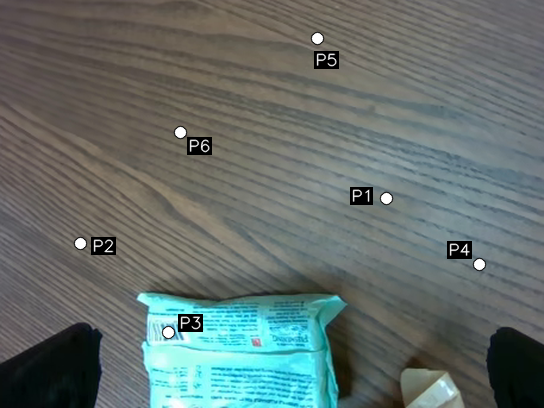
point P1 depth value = 223 mm.
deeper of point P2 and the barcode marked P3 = Point P2.
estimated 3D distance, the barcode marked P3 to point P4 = 183 mm.
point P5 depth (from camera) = 242 mm.
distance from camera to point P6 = 262 mm.
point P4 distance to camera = 207 mm.
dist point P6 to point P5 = 108 mm.
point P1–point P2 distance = 208 mm.
